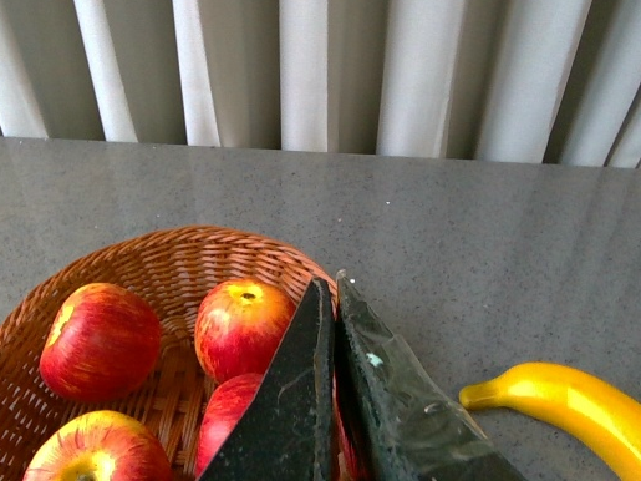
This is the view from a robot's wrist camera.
The physical width of the apple at (100, 353) comes out to 69 millimeters.
The distance between the camera and the apple at (100, 353) comes out to 291 millimeters.
